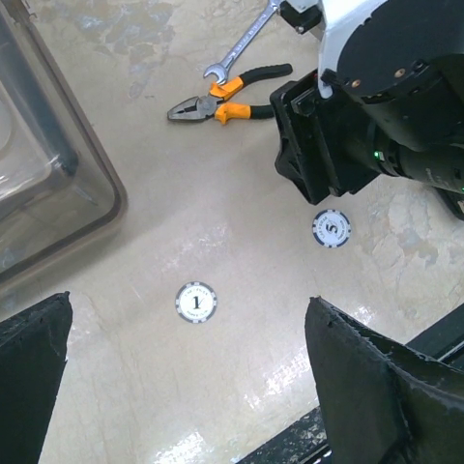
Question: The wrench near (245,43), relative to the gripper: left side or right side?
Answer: right

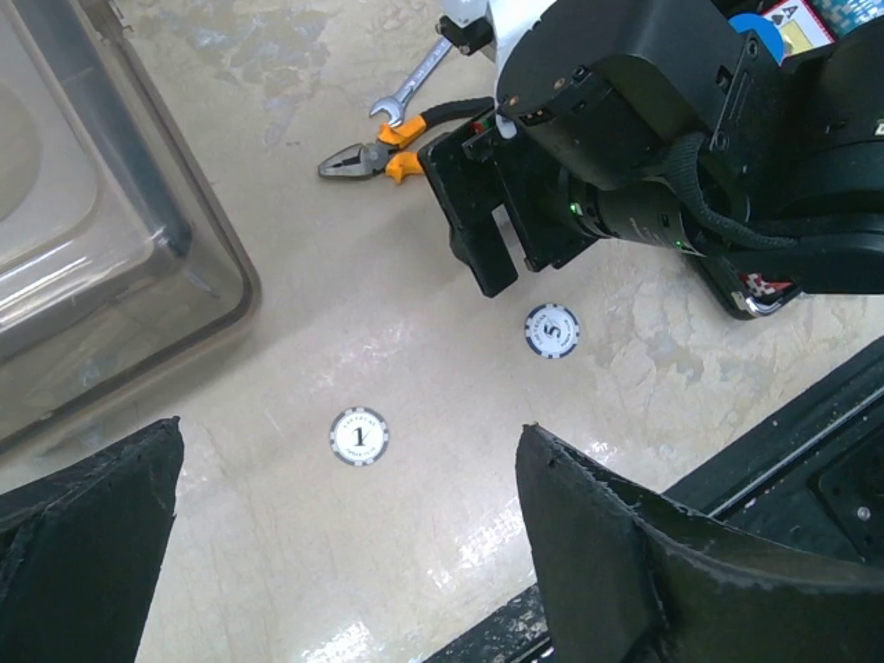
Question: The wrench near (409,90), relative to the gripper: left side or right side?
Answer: right

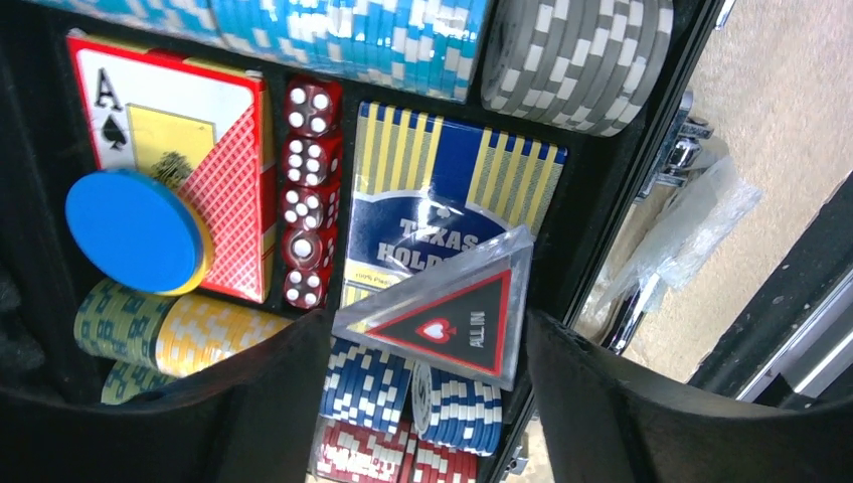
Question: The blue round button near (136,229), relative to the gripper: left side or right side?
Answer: left

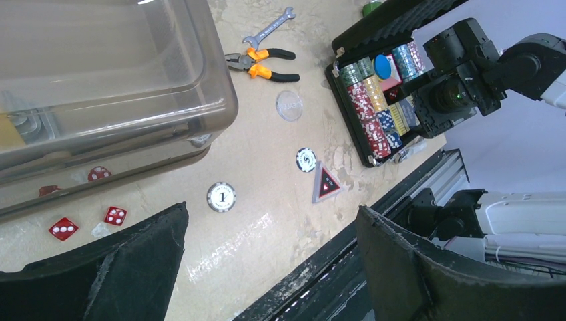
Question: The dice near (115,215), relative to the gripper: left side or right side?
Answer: left

